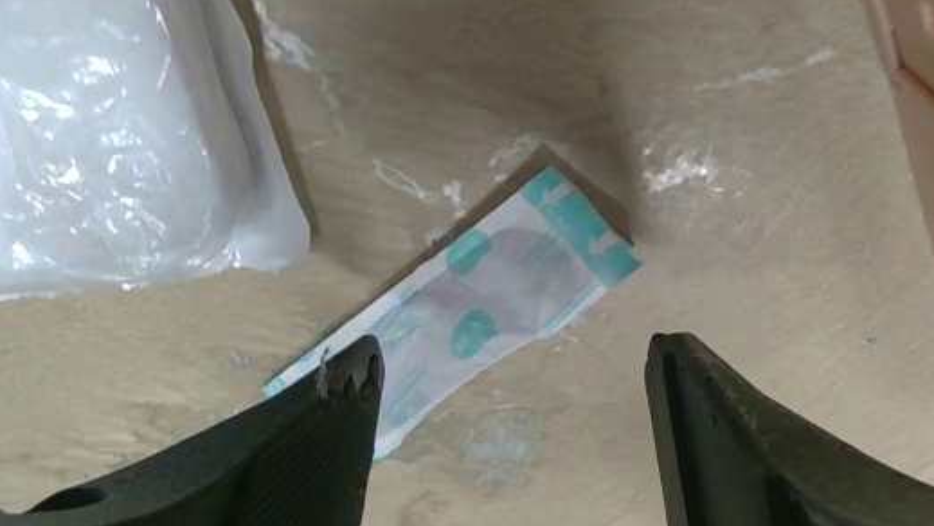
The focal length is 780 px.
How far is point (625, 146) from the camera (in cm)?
14.8
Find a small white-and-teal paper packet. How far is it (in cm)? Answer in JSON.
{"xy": [513, 280], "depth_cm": 15.6}
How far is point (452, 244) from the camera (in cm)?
15.5
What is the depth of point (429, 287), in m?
0.160
